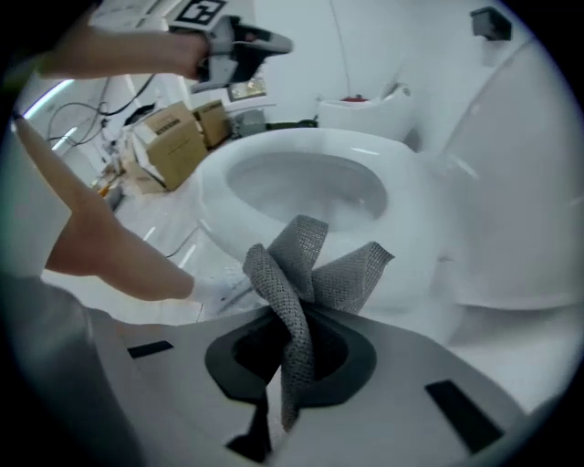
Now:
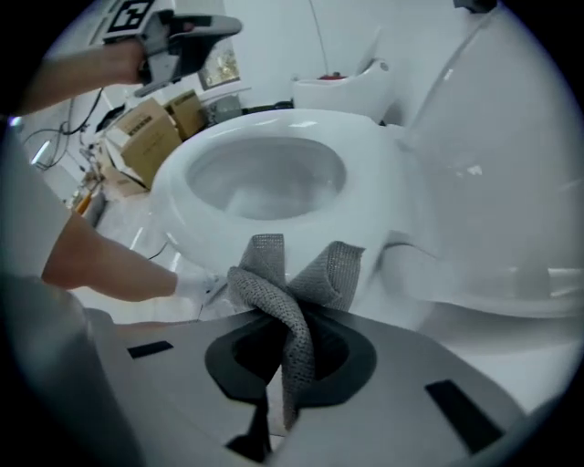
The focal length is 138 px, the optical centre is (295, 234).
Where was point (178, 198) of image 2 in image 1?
[218, 198]
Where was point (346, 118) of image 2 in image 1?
[381, 142]
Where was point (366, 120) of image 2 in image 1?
[399, 147]
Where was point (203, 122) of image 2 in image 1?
[228, 132]
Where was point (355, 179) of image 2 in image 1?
[393, 200]
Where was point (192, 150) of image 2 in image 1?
[232, 154]
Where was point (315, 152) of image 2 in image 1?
[350, 172]
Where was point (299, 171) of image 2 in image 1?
[331, 187]
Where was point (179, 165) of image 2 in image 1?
[217, 167]
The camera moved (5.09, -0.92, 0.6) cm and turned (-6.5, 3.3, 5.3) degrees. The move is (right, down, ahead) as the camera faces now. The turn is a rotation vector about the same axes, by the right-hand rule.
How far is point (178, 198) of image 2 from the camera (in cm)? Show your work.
In image 1: (218, 198)
Lens distortion: too large to triangulate
Estimated depth ≈ 18.7 cm
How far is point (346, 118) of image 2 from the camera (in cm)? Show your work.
In image 1: (381, 142)
Lens distortion: too large to triangulate
Estimated depth ≈ 21.8 cm
